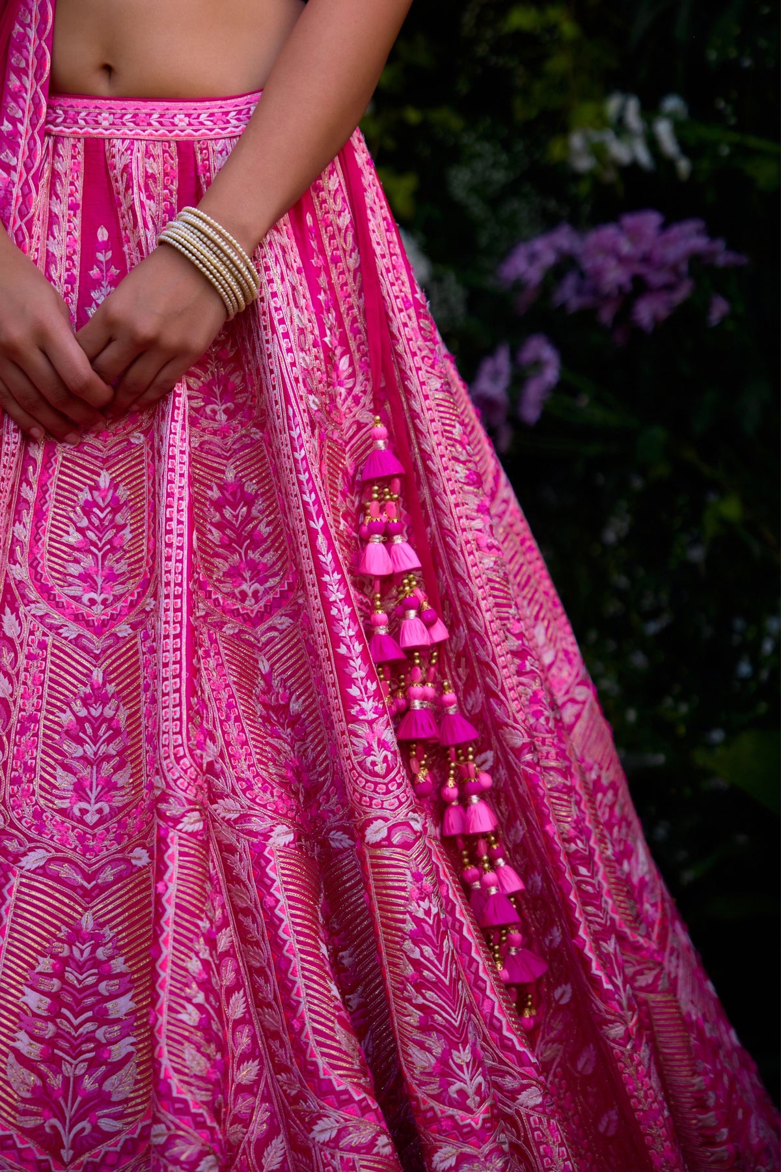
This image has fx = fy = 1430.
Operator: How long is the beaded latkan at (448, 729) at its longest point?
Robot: 15.7 inches
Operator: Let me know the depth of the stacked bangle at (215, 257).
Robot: 34.0 inches
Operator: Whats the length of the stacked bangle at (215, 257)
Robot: 2.7 inches
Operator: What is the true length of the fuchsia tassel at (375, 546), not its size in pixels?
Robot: 1.9 inches
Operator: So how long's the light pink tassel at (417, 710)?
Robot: 2.1 inches
